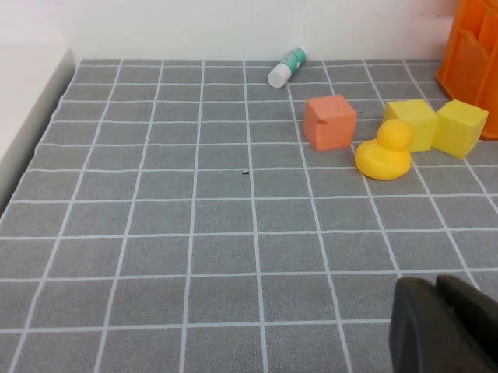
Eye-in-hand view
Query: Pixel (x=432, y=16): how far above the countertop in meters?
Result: 0.060m
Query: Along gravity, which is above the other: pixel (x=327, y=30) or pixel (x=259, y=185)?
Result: pixel (x=327, y=30)
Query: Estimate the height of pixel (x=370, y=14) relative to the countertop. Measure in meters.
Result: 0.062m
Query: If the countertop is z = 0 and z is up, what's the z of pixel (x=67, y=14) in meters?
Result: 0.059m
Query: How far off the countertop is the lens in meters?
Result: 0.266m
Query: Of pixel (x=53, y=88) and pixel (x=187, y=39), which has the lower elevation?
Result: pixel (x=53, y=88)
